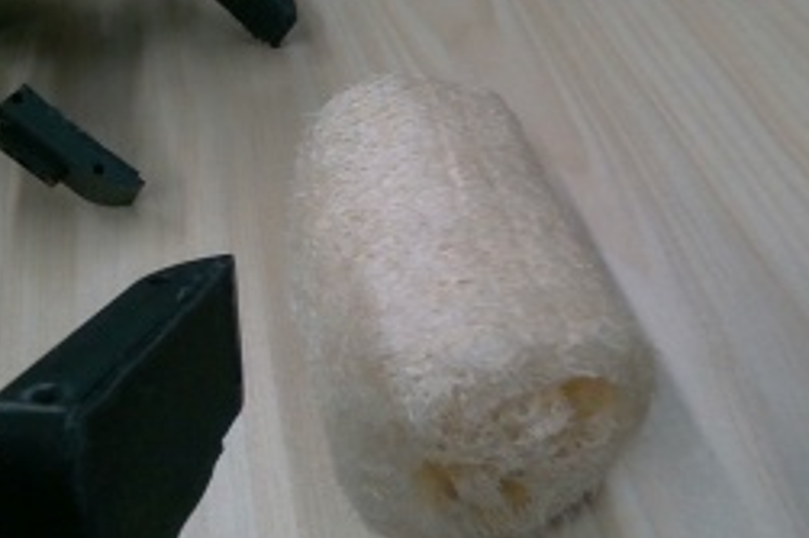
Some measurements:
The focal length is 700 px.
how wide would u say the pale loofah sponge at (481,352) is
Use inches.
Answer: 2.3 inches, roughly.
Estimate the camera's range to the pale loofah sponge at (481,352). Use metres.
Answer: The pale loofah sponge at (481,352) sits about 0.114 metres away.
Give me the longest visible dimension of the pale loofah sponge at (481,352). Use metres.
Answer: Maybe 0.100 metres.
